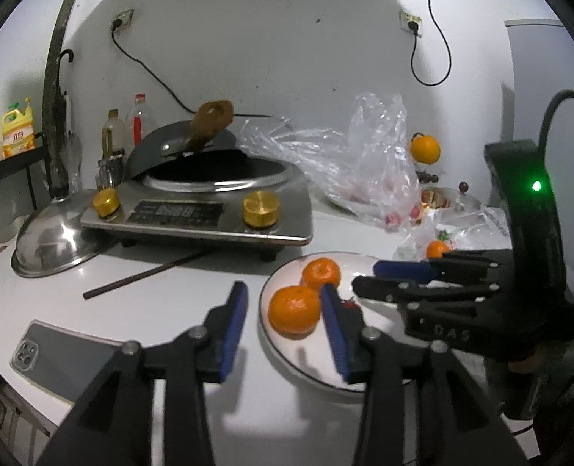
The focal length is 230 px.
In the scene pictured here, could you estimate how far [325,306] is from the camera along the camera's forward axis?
102 mm

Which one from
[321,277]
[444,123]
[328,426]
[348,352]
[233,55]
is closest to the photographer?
[348,352]

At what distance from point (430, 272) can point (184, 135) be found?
0.427 meters

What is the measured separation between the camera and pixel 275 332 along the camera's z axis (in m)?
0.173

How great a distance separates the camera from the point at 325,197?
558mm

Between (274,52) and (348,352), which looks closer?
(348,352)

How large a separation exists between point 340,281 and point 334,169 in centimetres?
28.3

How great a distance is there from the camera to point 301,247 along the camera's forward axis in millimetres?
342

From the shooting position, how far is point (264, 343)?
7.38 inches

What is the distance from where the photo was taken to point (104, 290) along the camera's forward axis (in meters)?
0.209

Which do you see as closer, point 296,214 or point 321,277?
point 321,277

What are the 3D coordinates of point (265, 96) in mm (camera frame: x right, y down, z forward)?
(-59, -392, 584)

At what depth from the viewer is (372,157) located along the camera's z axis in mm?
382

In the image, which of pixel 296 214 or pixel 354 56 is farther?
pixel 354 56

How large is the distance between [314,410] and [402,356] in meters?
0.110

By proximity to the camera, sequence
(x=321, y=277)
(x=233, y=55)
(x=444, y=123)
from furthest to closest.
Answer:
(x=444, y=123) → (x=233, y=55) → (x=321, y=277)

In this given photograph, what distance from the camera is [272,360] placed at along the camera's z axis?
0.172m

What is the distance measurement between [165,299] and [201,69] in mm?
641

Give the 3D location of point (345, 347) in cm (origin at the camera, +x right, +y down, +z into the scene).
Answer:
(2.1, 4.0, 7.2)

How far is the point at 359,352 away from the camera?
69 millimetres

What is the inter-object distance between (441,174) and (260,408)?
91.0 centimetres

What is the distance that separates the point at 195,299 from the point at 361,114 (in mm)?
408

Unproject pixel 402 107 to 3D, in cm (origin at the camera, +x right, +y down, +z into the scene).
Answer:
(24.9, -26.8, 39.9)
